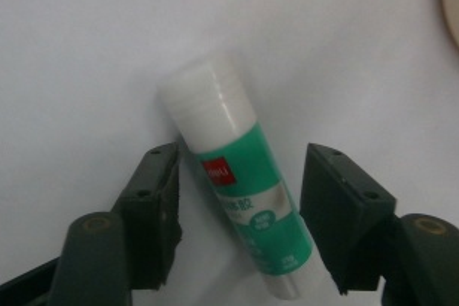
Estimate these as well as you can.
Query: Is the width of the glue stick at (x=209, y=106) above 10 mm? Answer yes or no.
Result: yes
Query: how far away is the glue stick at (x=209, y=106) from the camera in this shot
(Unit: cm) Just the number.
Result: 9.8
